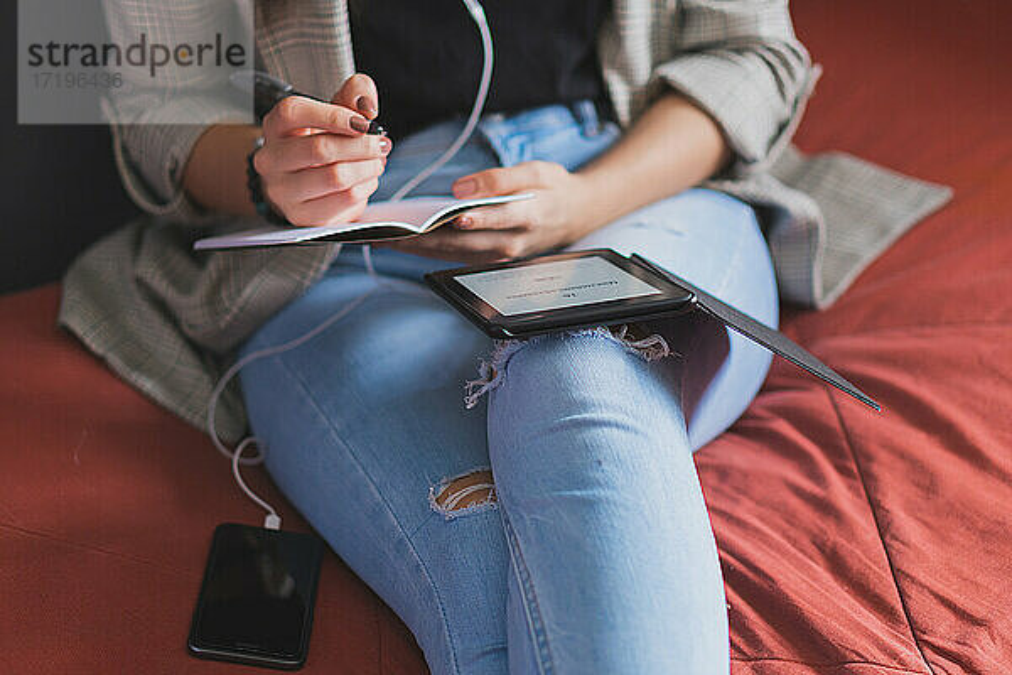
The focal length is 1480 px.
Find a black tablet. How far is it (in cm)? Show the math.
Pixel: (601, 302)
Opposite edges: (425, 275), (877, 404)
Size in pixels = √((877 - 425)² + (404 - 275)²) = 470 px
Actual size ≈ 25.0 cm
Distance = focal length × actual size / size in pixels = 1480 × 25.0 / 470 = 78.7 cm
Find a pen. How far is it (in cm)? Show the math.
Pixel: (275, 93)
Opposite edges: (228, 78), (385, 130)
Size in pixels = √((385 - 228)² + (130 - 78)²) = 165 px
Actual size ≈ 9.6 cm
Distance = focal length × actual size / size in pixels = 1480 × 9.6 / 165 = 86.1 cm
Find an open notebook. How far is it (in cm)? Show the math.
Pixel: (366, 225)
Opposite edges: (194, 248), (532, 194)
Size in pixels = √((532 - 194)² + (248 - 194)²) = 342 px
Actual size ≈ 17.8 cm
Distance = focal length × actual size / size in pixels = 1480 × 17.8 / 342 = 77.0 cm
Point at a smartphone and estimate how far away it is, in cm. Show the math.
Pixel: (257, 598)
Opposite edges: (235, 662), (279, 530)
Size in pixels = √((279 - 235)² + (662 - 530)²) = 139 px
Actual size ≈ 7.6 cm
Distance = focal length × actual size / size in pixels = 1480 × 7.6 / 139 = 80.9 cm
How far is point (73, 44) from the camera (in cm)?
101.5
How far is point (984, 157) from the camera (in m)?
1.161
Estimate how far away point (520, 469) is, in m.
0.744
